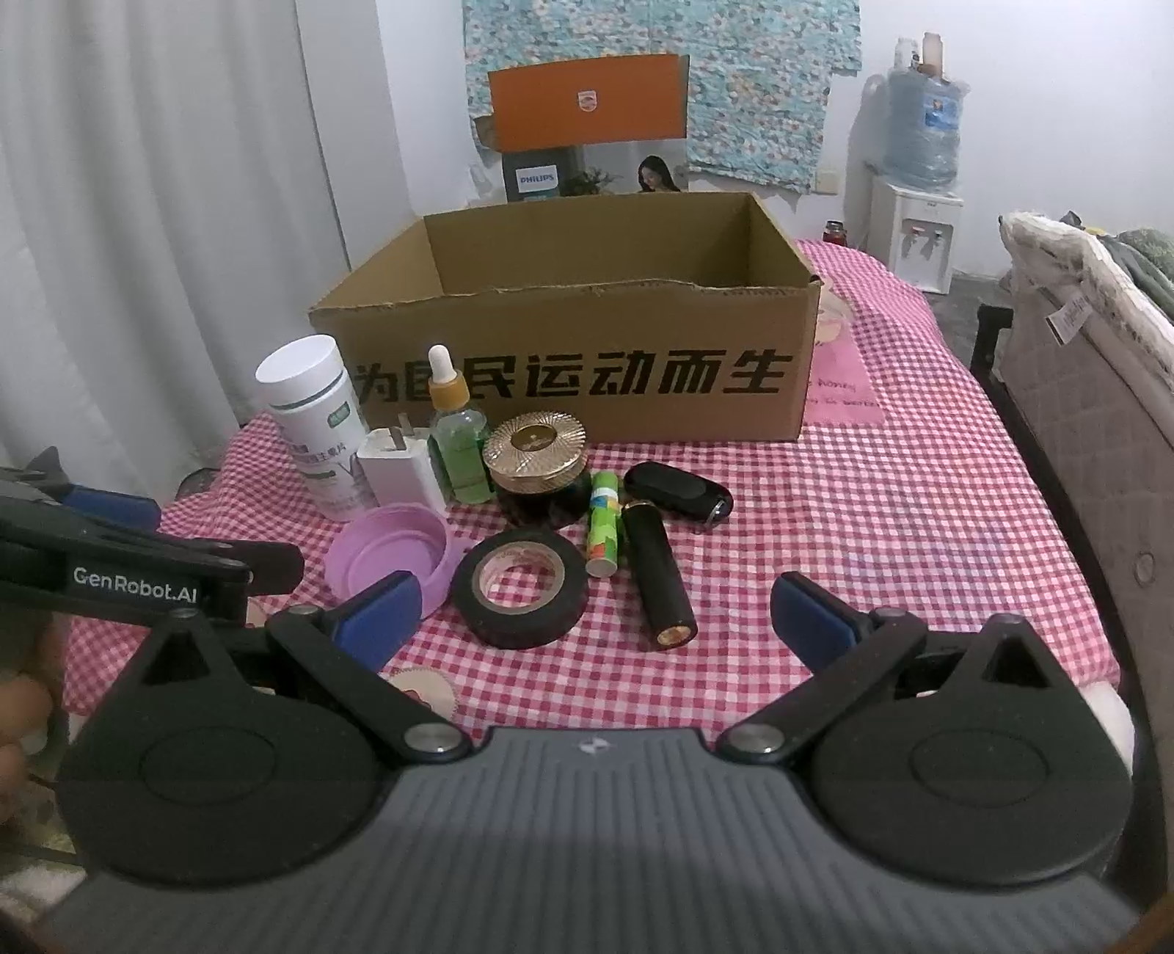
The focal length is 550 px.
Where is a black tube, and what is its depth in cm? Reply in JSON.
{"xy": [659, 580], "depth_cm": 24.5}
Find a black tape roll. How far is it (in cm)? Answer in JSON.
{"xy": [523, 588], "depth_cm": 26.8}
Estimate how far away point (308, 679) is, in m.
0.065
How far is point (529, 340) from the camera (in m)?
0.306
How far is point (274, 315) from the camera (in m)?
1.272
